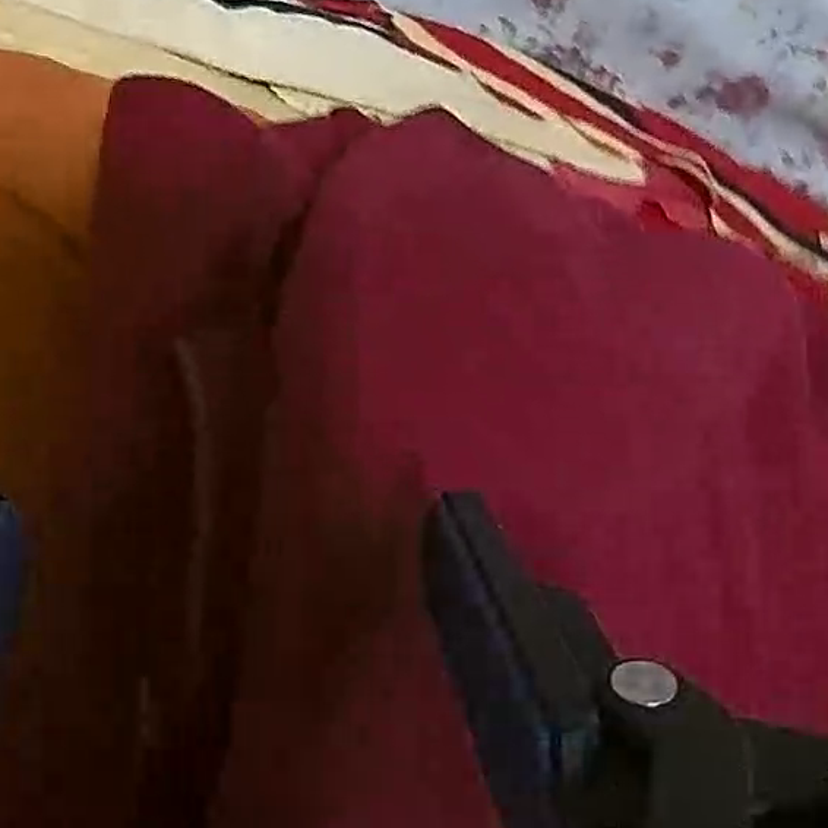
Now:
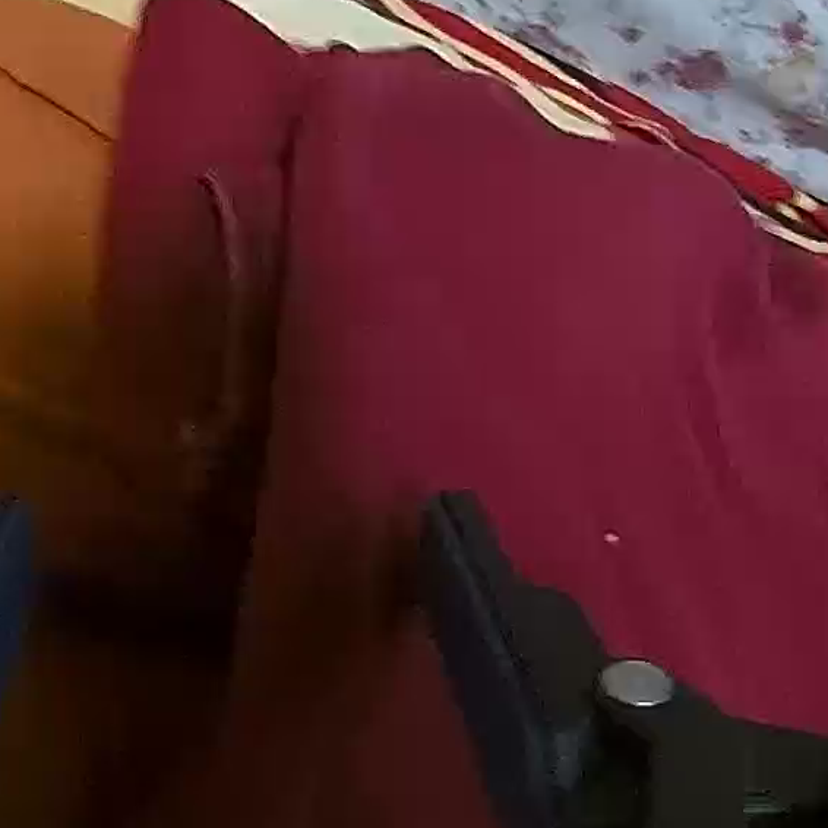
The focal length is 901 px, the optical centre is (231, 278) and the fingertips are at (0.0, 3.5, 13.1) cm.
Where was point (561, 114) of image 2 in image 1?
[590, 154]
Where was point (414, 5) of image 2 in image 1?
[433, 29]
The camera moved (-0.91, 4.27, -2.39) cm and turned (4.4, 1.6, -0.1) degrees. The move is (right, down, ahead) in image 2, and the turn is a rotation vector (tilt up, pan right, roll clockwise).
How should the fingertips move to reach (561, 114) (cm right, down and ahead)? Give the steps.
In image 1: (590, 154)
Lens distortion: noticeable, but triangulation still works here
With the camera's turn undone = (590, 154) rotated by (-4.4, -1.6, 0.1) degrees = (559, 225)
Parallax in y = 225 − 114 = 111 px
Pixels from centre = 225 − 278 = -53 px
Depth = (focal length × move down − pixels from centre × move ahead) / parallax = (901 × 4.27 − (-53) × (-2.39)) / 111 = (3847.27 − 126.67) / 111 = 3720.6 / 111 = 33.5 cm
Right of the camera ≈ 13.0 cm
Down from the camera ≈ -6.4 cm
Offset = (right, down, depth) − fingertips = (13.0, -6.4, 33.5) − (0.0, 3.5, 13.1) = (13.0, -9.9, 20.4) cm
Between the fingers? no
